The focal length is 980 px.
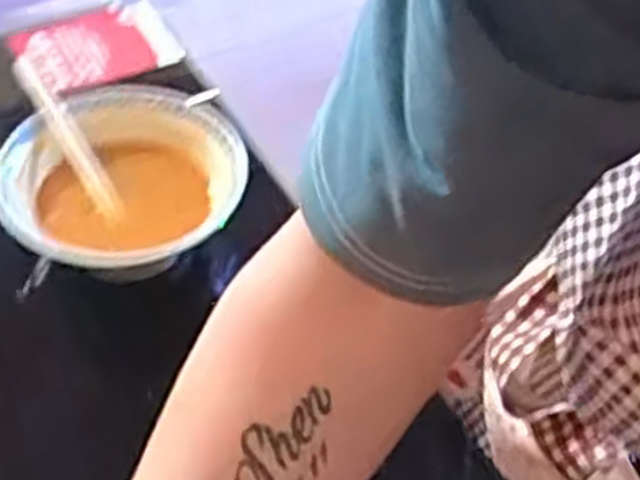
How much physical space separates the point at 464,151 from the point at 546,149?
2.7 centimetres

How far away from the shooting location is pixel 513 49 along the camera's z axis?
29.3 centimetres

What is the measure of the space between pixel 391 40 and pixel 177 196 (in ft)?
1.535

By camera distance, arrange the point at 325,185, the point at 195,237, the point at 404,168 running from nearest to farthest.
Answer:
the point at 404,168 < the point at 325,185 < the point at 195,237

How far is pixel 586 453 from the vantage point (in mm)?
508

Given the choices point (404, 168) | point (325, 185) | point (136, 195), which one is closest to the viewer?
point (404, 168)

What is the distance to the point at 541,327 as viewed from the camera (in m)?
0.540

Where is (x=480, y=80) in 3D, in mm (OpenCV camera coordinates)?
(49, -48, 300)

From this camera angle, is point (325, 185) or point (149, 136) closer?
point (325, 185)

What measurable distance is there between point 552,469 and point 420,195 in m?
0.257

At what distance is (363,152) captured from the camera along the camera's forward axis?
358mm

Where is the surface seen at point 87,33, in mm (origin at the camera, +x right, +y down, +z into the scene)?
(-229, -203, 966)

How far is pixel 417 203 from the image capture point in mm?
340

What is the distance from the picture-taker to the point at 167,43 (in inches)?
38.49

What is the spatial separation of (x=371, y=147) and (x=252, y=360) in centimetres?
10.2

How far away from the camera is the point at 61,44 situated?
94.8 centimetres

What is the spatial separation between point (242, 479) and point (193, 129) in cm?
45.8

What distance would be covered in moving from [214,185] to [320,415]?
36.6 cm

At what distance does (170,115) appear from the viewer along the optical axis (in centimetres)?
79.5

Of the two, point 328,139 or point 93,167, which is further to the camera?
point 93,167

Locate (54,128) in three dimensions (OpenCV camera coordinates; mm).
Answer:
(-214, -90, 791)

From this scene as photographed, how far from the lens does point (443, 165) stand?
323mm

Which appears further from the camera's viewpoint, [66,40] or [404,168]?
[66,40]
